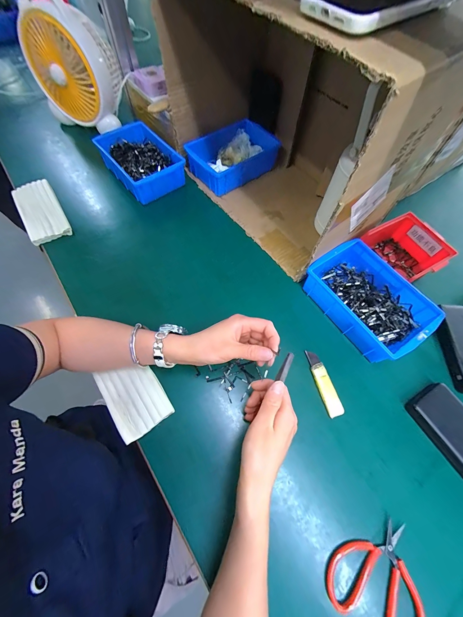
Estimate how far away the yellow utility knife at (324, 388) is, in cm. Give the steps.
Edges: (310, 351), (337, 416)
Actual span across the line of sight ≈ 11.5 cm
Span in pixels = √((337 − 310)² + (416 − 351)²) = 70 px
Focal length ≈ 240 px
Depth = focal length × actual span ÷ span in pixels = 240 × 11.5 ÷ 70 = 39.4 cm
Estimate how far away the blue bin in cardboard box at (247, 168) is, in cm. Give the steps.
Edges: (193, 175), (273, 135)
Actual span across the line of sight ≈ 21.7 cm
Span in pixels = √((273 − 193)² + (175 − 135)²) = 89 px
Depth = focal length × actual span ÷ span in pixels = 240 × 21.7 ÷ 89 = 58.5 cm
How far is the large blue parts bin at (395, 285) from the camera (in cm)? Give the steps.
Edges: (328, 252), (417, 347)
Actual span across the line of sight ≈ 23.6 cm
Span in pixels = √((417 − 328)² + (347 − 252)²) = 130 px
Depth = focal length × actual span ÷ span in pixels = 240 × 23.6 ÷ 130 = 43.6 cm
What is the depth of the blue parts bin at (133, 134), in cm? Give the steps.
Edges: (114, 130), (172, 192)
Actual span across the line of sight ≈ 20.3 cm
Span in pixels = √((172 − 114)² + (192 − 130)²) = 85 px
Depth = focal length × actual span ÷ span in pixels = 240 × 20.3 ÷ 85 = 57.3 cm
